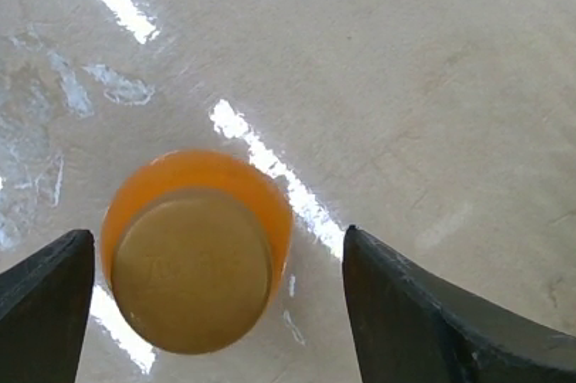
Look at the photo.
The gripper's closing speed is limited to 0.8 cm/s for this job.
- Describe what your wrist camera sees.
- A rounded orange object with a flat, tan-brown circular top is on a greyish-beige surface. The surface has bright streaks of reflected light and some whitish scuff marks. Two dark gripper fingers reach in from the lower left and lower right.
- What's the left-right separation from the fingertips to the fitted cap at pixel x=189, y=270?
- left 0.006 m
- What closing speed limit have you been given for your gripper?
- The closing speed limit is 0.8 cm/s.
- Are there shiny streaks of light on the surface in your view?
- Yes, bright streaks of light are reflected on the surface.
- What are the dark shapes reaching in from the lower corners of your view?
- The gripper's fingers
